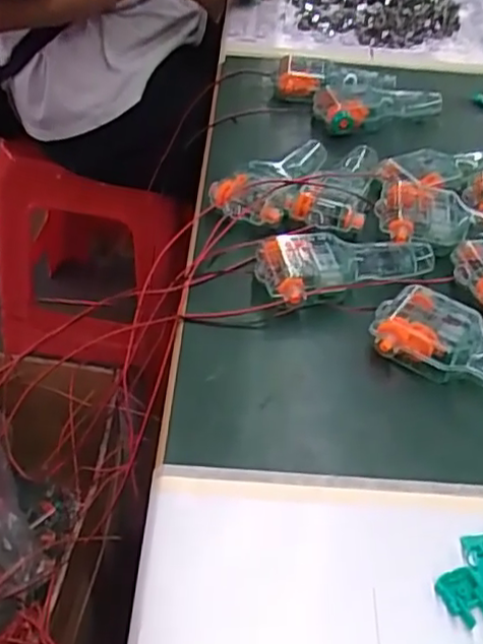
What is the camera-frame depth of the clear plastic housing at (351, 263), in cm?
48.1
